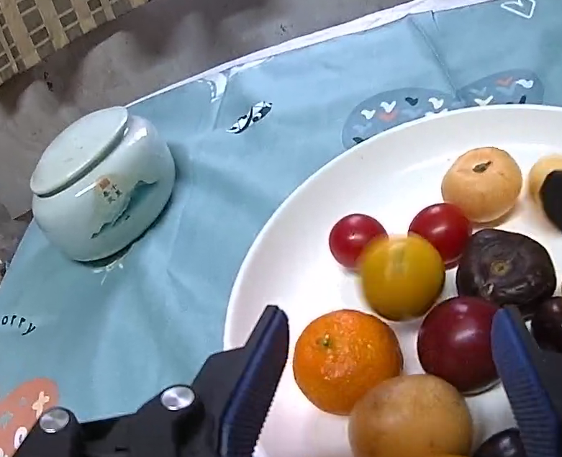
**Question:** From where this photo was taken, how far away is the dark wrinkled fruit at <506, 273>?
**Answer:** It's roughly 6.8in from the lens.

**Question:** Can you tell how far the tan round fruit at <483, 184> is from the camera?
**Answer:** Maybe 8.2in.

**Question:** Checking: how far is the cloth at <137, 291> from my camera right now?
**Answer:** The cloth at <137, 291> sits about 11.8in away.

**Question:** which of the spot at pixel <258, 113> and the spot at pixel <129, 323> does the camera see from farther away
**Answer:** The spot at pixel <258, 113> is the more distant one.

**Question:** How far apart, point to point, are the tan round fruit at <483, 184> and the spot at pixel <129, 323>?
**Answer:** About 9.3in, straight-line.

